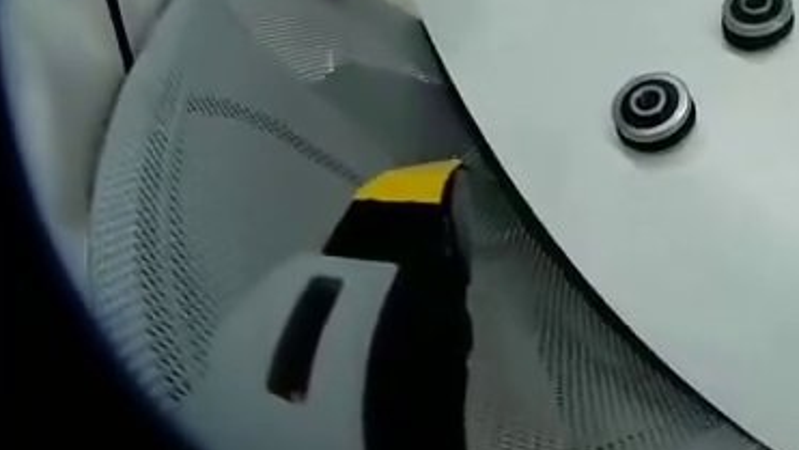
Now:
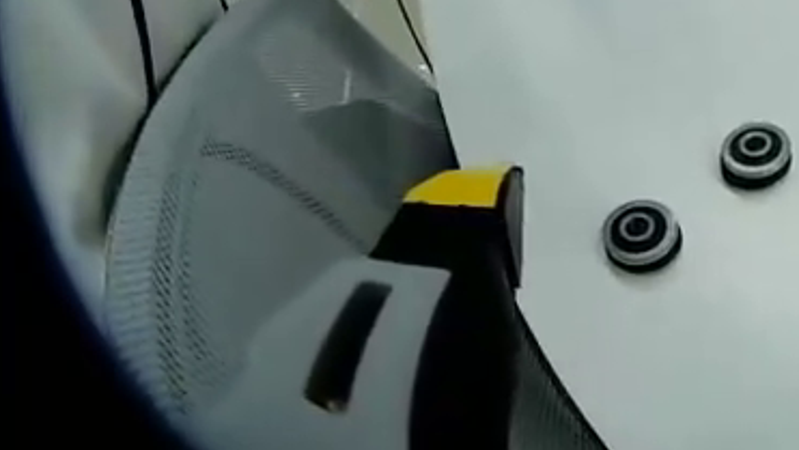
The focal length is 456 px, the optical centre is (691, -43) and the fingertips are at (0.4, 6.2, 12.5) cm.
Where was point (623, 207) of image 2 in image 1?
[631, 82]
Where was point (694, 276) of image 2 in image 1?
[709, 148]
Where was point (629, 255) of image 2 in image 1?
[642, 131]
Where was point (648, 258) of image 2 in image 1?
[661, 133]
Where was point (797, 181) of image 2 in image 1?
out of view
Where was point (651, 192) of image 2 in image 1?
[658, 64]
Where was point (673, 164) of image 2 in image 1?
[673, 32]
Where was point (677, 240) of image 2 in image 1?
[690, 110]
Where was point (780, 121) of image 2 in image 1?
out of view
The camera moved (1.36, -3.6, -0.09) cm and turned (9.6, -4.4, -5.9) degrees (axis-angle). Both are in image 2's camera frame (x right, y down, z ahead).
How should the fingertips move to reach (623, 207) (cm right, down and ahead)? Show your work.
Match in image 1: (631, 82)
Lens distortion: too large to triangulate
Depth ≈ 22.5 cm
Right of the camera ≈ -3.8 cm
Down from the camera ≈ 14.0 cm
Offset = (right, down, depth) - fingertips = (-3.8, 14.0, 22.5) - (0.4, 6.2, 12.5) = (-4.2, 7.8, 10.0) cm
Would closing now pinch that exact spot? no
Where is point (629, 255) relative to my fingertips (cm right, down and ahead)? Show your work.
Match in image 1: (642, 131)
Lens distortion: too large to triangulate
Depth ≈ 19.6 cm
Right of the camera ≈ -3.2 cm
Down from the camera ≈ 15.2 cm
Offset = (right, down, depth) - fingertips = (-3.2, 15.2, 19.6) - (0.4, 6.2, 12.5) = (-3.6, 9.0, 7.1) cm
Would closing now pinch that exact spot? no
